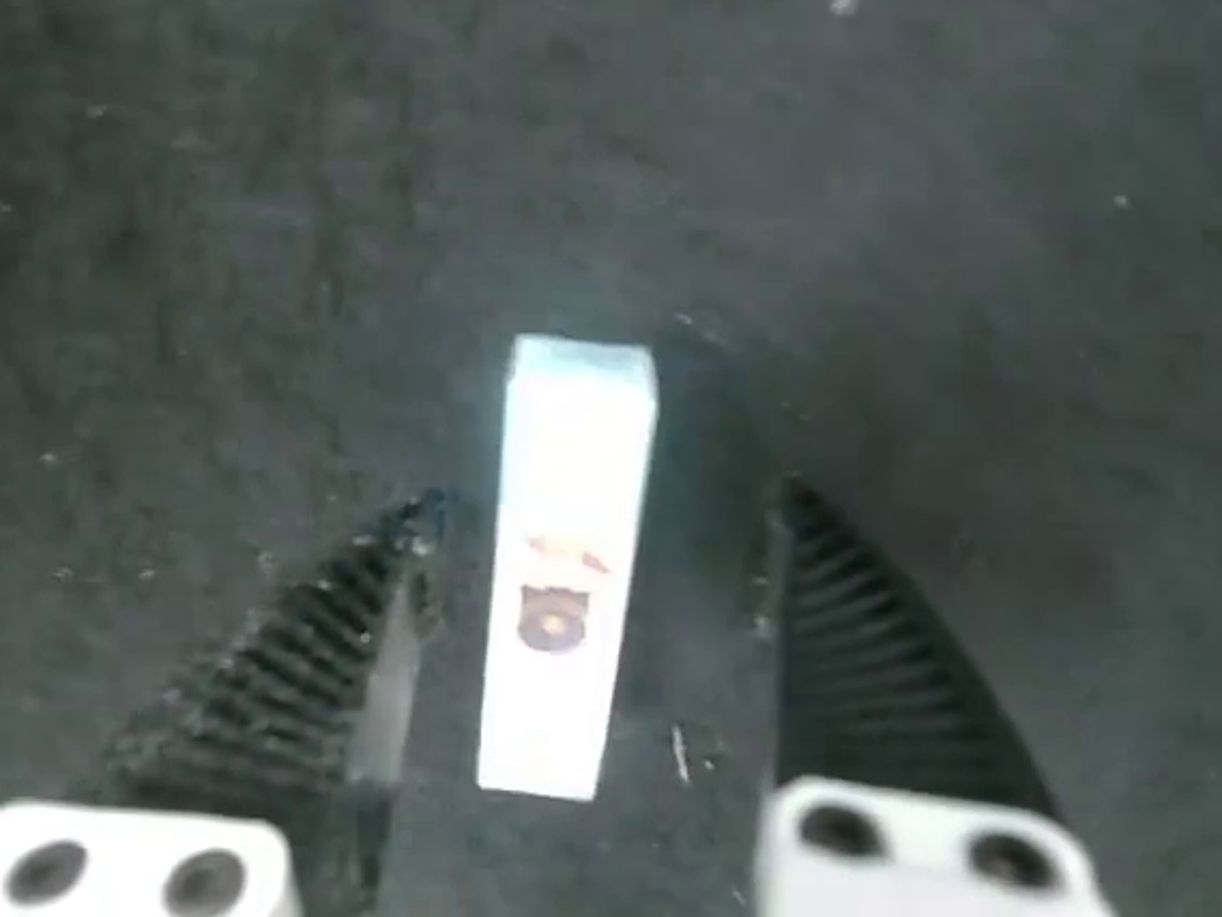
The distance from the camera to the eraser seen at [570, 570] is 12cm.
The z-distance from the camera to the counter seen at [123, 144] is 11cm.
